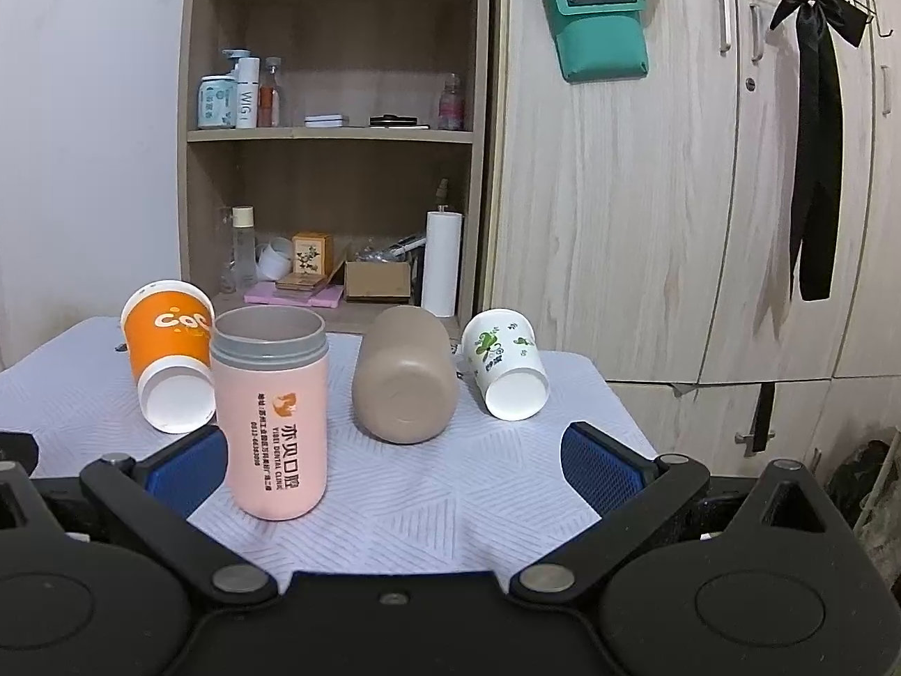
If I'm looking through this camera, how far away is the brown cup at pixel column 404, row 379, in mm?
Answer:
The brown cup at pixel column 404, row 379 appears at a camera distance of 347mm.
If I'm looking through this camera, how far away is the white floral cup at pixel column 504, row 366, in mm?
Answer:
The white floral cup at pixel column 504, row 366 appears at a camera distance of 396mm.
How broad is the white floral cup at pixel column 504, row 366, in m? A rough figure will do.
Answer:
For the white floral cup at pixel column 504, row 366, the width is 0.06m.
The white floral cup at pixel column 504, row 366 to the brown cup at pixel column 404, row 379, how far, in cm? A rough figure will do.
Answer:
The actual distance between the white floral cup at pixel column 504, row 366 and the brown cup at pixel column 404, row 379 is close to 9cm.
